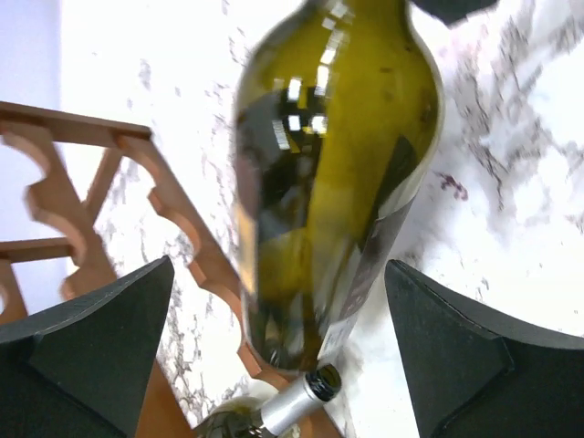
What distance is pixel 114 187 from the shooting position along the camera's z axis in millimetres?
505

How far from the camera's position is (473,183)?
0.752 ft

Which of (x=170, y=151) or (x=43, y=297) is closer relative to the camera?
(x=170, y=151)

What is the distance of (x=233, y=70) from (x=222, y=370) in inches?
12.36

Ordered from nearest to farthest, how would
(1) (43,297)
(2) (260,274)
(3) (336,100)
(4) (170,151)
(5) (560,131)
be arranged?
(3) (336,100) → (2) (260,274) → (5) (560,131) → (4) (170,151) → (1) (43,297)

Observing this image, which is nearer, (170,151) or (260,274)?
(260,274)

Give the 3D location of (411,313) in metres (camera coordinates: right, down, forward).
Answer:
(0.038, 0.030, 0.118)

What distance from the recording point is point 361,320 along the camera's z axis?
0.929 feet

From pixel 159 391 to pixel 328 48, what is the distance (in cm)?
23.3

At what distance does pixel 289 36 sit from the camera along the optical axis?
0.363 feet

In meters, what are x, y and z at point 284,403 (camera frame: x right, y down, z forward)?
(-0.008, 0.142, 0.280)

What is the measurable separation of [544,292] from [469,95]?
129 mm

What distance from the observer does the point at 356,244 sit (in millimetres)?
134

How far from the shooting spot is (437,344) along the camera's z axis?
9.7cm

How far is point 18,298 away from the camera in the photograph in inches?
16.71

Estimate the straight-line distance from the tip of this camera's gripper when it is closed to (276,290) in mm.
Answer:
17

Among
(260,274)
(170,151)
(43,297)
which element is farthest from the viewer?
(43,297)

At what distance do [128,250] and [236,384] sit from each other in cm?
24.6

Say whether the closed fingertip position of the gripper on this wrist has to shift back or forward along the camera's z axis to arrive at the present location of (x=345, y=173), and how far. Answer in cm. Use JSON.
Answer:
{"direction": "back", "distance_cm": 3.6}

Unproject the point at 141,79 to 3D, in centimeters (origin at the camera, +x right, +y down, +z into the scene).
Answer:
(-19.4, -18.2, 44.9)

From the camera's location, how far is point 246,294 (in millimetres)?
184

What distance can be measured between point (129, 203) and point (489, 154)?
0.43m

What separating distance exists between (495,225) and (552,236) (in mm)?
30

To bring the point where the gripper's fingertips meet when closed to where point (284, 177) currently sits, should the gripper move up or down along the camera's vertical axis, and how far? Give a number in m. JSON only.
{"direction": "up", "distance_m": 0.034}

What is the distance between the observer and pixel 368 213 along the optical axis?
12.4 centimetres

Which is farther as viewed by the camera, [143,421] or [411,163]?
[143,421]

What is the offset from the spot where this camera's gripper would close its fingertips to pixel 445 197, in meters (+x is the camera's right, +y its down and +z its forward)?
(0.108, -0.036, 0.091)
